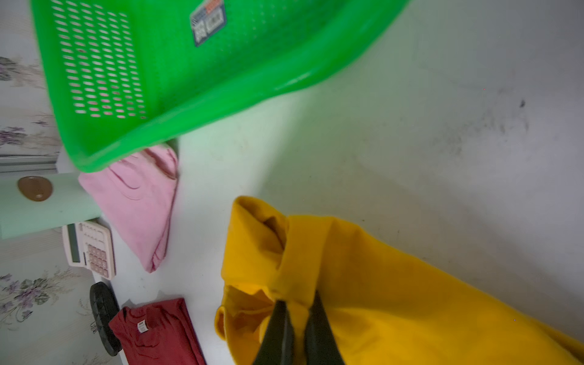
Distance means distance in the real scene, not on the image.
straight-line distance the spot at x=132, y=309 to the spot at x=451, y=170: 583 mm
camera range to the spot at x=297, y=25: 172 mm
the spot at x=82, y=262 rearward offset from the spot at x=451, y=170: 354 mm
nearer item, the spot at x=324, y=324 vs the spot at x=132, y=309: the spot at x=324, y=324
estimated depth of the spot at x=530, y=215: 121 mm
